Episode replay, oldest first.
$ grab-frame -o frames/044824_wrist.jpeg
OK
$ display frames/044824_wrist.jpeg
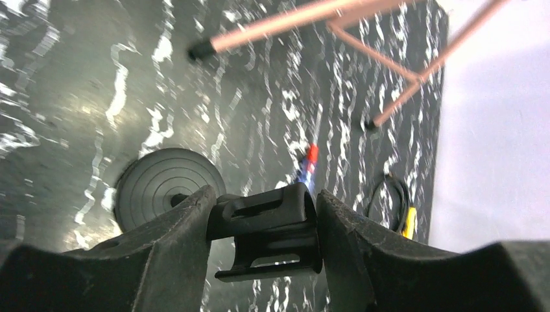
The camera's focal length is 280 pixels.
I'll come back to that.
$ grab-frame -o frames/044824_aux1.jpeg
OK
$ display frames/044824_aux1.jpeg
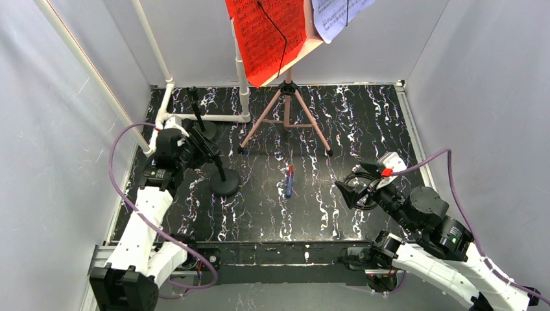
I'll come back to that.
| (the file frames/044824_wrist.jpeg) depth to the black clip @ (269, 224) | 4.9 inches. |
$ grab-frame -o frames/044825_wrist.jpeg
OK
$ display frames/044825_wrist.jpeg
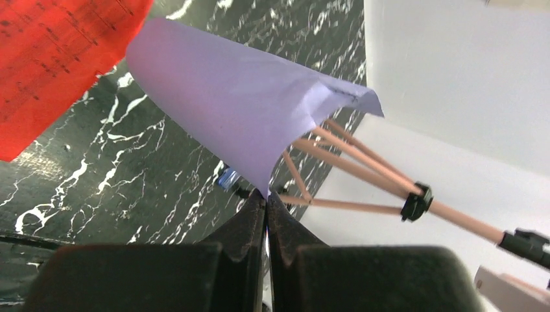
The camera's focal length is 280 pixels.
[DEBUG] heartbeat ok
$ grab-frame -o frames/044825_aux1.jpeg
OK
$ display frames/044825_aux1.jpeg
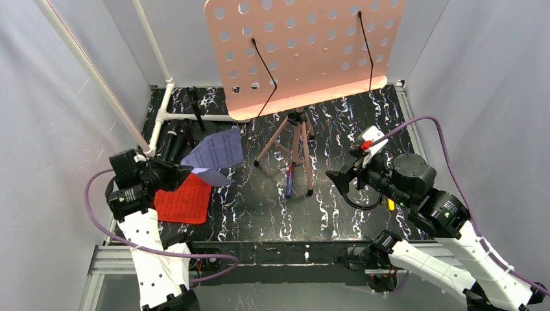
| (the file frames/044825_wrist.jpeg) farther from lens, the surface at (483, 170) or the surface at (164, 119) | The surface at (483, 170). |
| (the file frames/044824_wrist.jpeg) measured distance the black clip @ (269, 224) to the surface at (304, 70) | 13.7 inches. |
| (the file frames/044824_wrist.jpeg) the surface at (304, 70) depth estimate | 16.8 inches. |
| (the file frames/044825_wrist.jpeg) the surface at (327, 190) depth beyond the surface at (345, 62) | 11.9 inches. |
